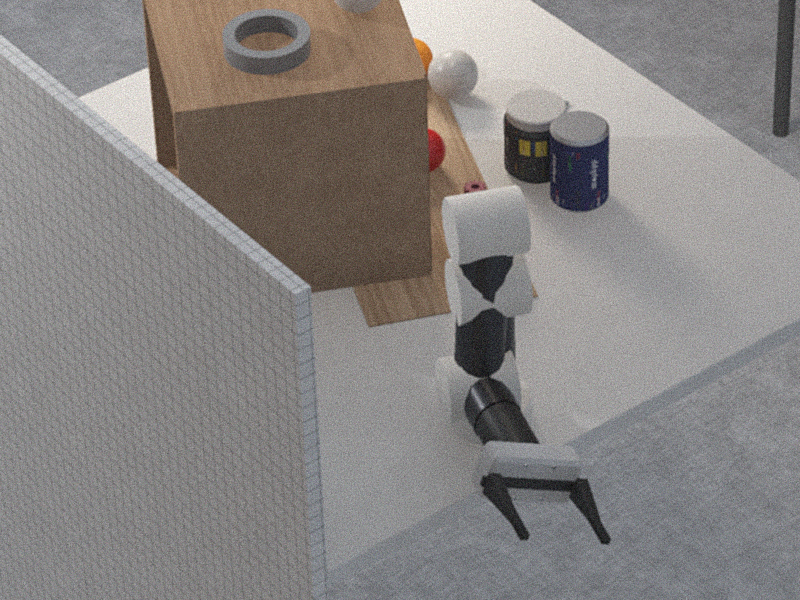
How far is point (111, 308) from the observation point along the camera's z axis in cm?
379.6

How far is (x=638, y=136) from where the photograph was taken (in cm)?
430.1

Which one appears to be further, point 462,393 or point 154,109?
point 154,109

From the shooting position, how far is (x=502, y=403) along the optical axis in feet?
12.20

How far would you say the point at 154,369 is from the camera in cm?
376.6

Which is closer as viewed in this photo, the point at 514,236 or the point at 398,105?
the point at 514,236

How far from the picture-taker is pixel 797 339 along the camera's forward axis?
5210mm

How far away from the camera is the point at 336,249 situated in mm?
4026

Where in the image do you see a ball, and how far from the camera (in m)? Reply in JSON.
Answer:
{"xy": [453, 74], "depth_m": 4.327}

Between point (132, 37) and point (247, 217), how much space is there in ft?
6.63

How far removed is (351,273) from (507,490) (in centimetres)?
54.1

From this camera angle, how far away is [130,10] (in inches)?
236.36

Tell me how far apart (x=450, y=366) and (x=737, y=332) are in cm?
41.2

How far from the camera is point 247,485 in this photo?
3686 millimetres

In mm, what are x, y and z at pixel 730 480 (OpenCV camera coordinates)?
(492, 269, 4953)

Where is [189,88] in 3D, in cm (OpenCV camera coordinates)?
(-24.7, -24.8, 389.6)

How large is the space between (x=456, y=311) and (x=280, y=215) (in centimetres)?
33.6

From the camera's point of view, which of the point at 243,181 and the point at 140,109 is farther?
the point at 140,109
